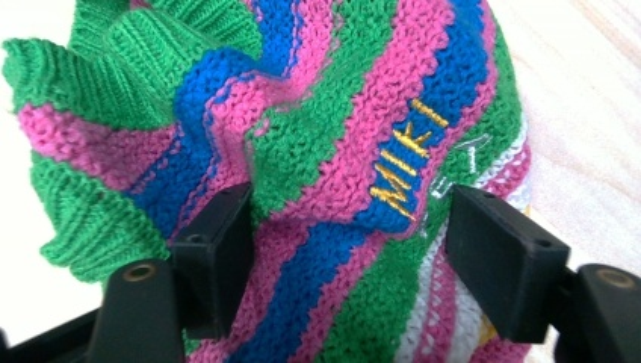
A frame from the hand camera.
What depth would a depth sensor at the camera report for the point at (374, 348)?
0.076 meters
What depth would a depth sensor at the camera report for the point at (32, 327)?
0.119 meters
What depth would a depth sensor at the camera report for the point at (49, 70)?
0.072 meters
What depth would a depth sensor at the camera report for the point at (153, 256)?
0.081 meters
